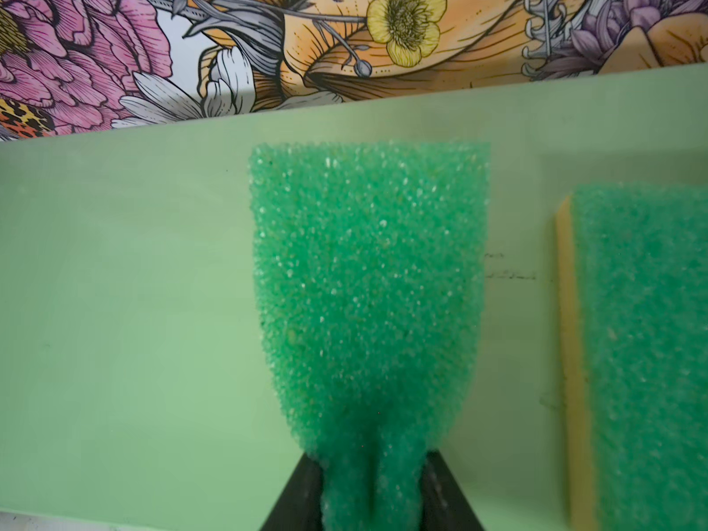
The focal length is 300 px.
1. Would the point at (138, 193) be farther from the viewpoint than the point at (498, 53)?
no
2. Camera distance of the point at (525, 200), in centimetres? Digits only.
13.1
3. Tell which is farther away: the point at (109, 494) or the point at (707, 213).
point at (109, 494)
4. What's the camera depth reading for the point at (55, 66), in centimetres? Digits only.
31.9
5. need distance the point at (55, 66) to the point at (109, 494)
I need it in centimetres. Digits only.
38.3
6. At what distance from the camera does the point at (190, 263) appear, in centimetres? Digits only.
15.7
